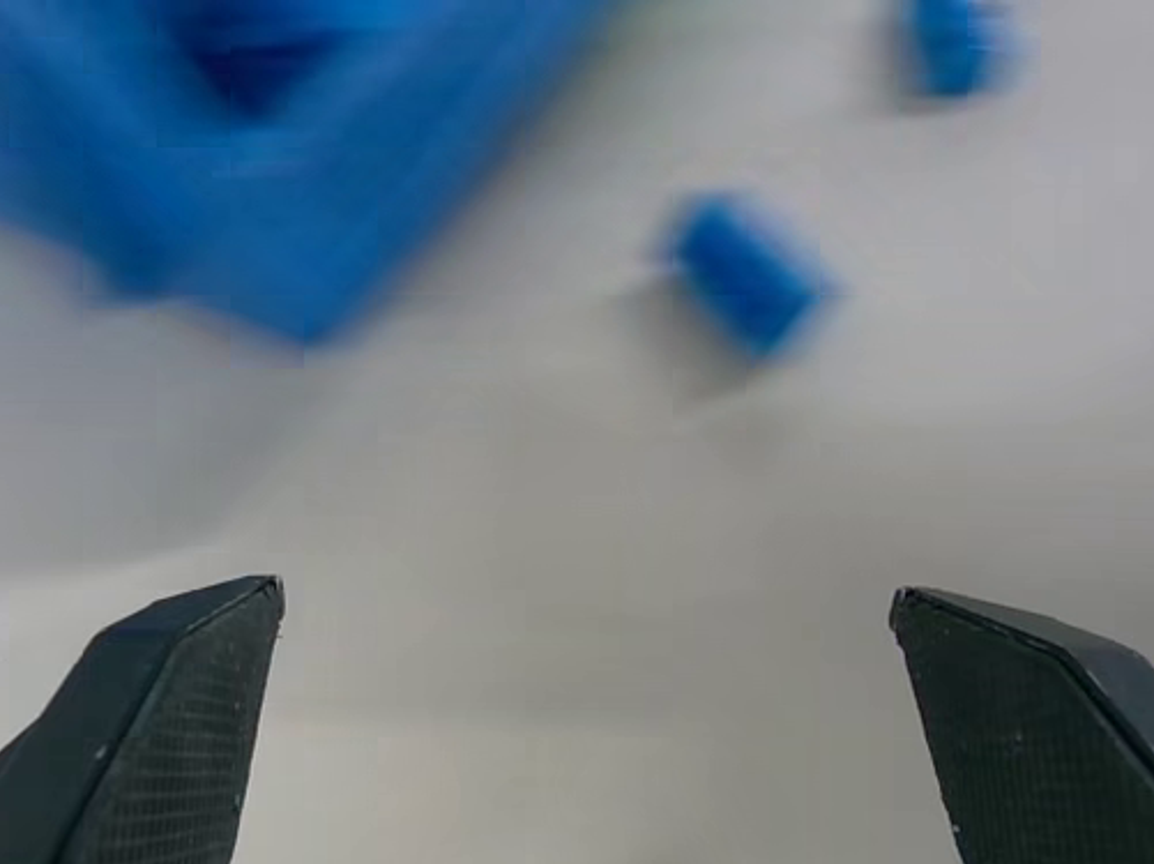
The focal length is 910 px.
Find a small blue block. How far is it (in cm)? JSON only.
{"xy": [763, 286], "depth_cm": 16.5}
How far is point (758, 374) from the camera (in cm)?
16.2
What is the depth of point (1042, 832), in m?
0.07
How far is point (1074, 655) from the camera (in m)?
0.07
